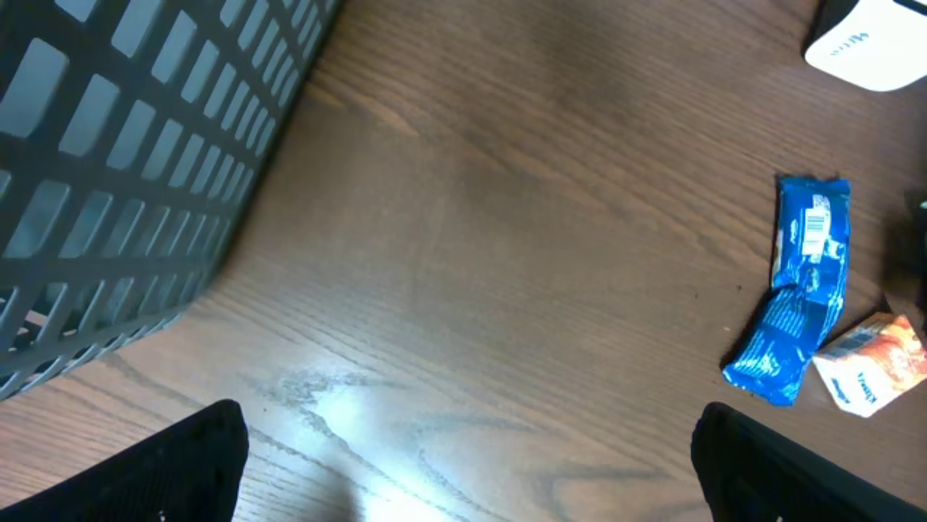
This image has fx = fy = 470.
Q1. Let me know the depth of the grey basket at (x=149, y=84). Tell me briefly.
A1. The camera depth at the grey basket is 17.6 centimetres.

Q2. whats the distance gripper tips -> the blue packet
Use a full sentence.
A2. The straight-line distance between the gripper tips and the blue packet is 38.5 centimetres.

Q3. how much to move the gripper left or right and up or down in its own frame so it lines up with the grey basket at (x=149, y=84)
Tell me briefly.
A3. Go 11.9 centimetres to the left and 5.5 centimetres up.

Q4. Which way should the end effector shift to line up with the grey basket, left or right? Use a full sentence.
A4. In the photo, the grey basket is found to the left of the gripper.

